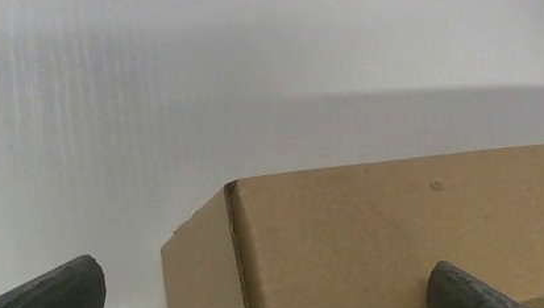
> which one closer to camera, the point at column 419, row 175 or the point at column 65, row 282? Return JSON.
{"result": "point at column 65, row 282"}
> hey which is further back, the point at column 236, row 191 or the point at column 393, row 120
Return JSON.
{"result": "point at column 393, row 120"}
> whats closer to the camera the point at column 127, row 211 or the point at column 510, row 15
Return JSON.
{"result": "point at column 127, row 211"}
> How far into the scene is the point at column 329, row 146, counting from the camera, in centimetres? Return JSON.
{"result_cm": 25.9}
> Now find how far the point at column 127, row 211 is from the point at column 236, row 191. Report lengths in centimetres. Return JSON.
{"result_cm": 9.2}
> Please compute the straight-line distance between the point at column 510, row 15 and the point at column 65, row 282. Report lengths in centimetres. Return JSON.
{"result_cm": 28.1}
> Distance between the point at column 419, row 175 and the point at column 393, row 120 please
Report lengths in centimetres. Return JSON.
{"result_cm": 11.4}
